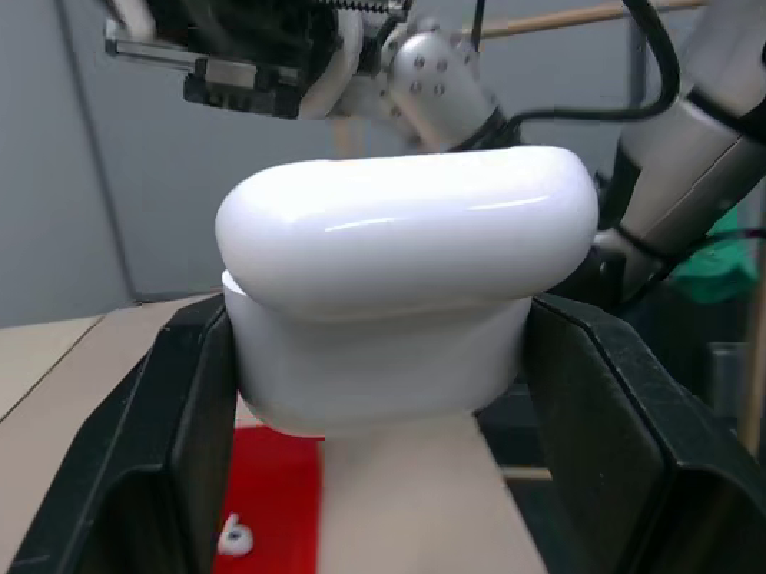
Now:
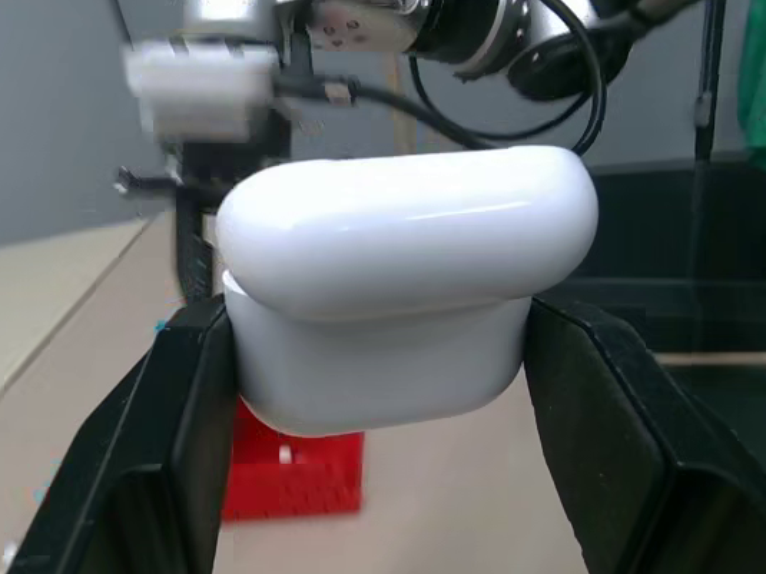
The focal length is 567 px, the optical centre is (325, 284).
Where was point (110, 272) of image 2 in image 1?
[54, 378]
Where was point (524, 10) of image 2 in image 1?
hidden
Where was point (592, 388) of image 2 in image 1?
on the gripper
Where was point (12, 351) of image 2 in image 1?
out of view
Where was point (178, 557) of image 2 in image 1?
on the gripper
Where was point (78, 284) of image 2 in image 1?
[17, 389]
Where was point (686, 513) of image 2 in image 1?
on the gripper
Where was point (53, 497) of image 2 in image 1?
on the gripper
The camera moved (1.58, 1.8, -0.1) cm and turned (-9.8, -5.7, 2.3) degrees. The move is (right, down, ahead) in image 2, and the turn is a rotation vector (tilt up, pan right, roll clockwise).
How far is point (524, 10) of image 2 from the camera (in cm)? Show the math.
Match in image 1: hidden, so can't triangulate
Depth ≈ 30.9 cm
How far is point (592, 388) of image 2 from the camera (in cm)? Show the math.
Match in image 1: it moves with the camera, so can't triangulate
Depth ≈ 7.3 cm
